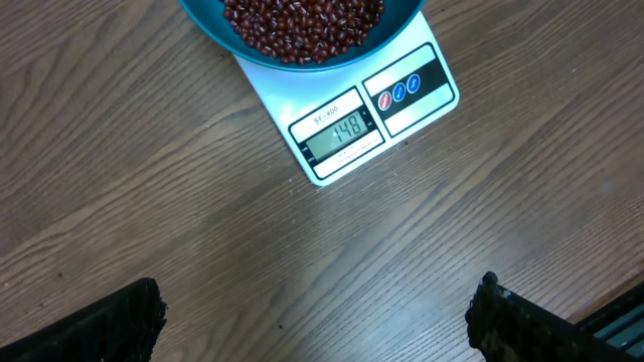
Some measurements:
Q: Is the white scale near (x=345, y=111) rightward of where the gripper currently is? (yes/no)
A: Yes
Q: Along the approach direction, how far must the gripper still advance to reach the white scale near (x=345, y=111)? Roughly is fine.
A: Around 0.21 m
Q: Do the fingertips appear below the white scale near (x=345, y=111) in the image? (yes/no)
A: Yes
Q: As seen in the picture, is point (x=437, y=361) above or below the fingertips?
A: Below
